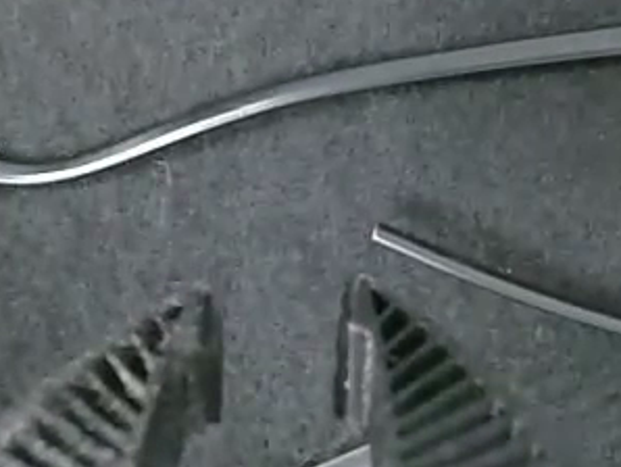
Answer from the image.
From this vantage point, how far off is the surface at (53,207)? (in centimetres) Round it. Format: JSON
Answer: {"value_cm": 18}
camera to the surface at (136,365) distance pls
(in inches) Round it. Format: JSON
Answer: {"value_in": 4}
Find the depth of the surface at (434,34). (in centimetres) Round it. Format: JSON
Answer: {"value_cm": 16}
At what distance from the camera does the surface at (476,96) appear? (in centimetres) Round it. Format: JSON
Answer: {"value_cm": 16}
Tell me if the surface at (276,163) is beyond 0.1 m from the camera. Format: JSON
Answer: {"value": true}
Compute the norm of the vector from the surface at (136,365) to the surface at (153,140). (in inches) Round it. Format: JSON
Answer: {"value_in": 3}
